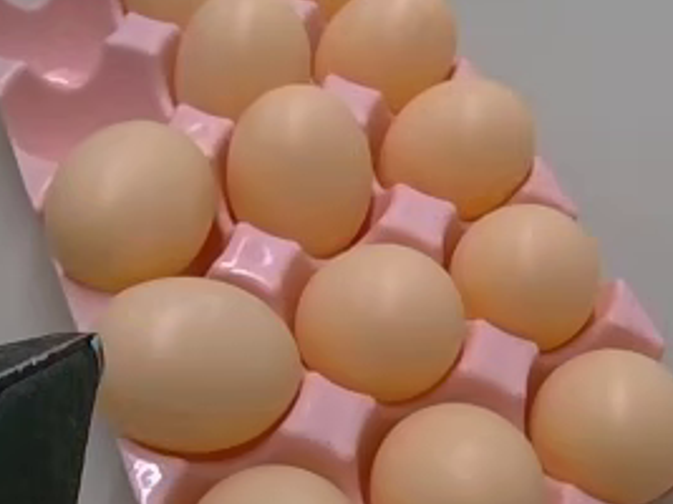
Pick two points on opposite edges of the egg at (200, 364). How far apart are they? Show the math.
Actual span ≈ 4.1 cm
Endpoints: (200, 278), (200, 452)
Span in the image = 452 - 278 = 174 px
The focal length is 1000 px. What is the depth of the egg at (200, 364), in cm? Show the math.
Distance from the camera = focal length * actual span / span in the image = 1000 * 4.1 / 174 = 23.6 cm
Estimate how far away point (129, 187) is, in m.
0.24
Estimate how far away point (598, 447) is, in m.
0.24
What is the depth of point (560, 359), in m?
0.26
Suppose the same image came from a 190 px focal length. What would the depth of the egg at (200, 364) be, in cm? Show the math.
Distance from the camera = focal length * actual span / span in the image = 190 * 4.1 / 174 = 4.5 cm
